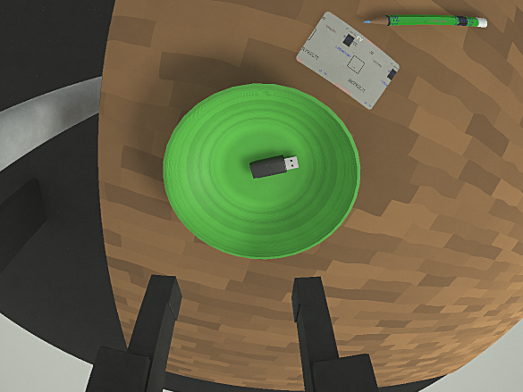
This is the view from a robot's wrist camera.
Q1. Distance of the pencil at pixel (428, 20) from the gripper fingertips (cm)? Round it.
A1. around 27cm

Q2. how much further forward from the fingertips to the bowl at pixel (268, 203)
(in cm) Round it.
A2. around 15cm

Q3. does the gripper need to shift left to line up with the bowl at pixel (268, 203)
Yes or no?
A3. no

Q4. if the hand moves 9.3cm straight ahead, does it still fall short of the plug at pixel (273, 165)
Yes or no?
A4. yes

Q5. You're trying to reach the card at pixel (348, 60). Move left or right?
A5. right

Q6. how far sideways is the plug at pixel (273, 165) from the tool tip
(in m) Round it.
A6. right by 0.03m

